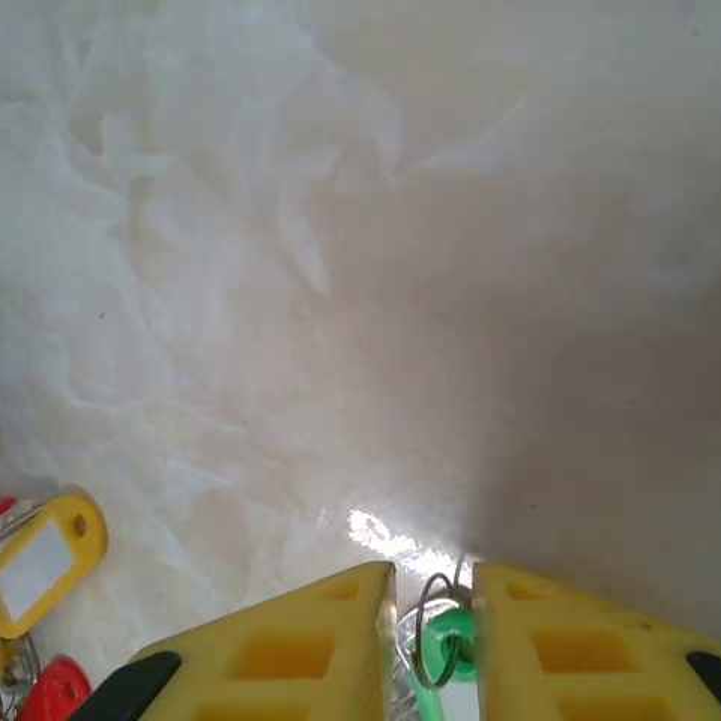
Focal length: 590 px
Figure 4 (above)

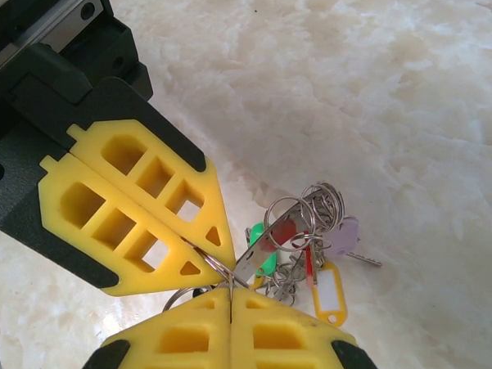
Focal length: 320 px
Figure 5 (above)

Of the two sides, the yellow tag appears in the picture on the right.
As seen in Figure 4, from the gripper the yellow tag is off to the left.
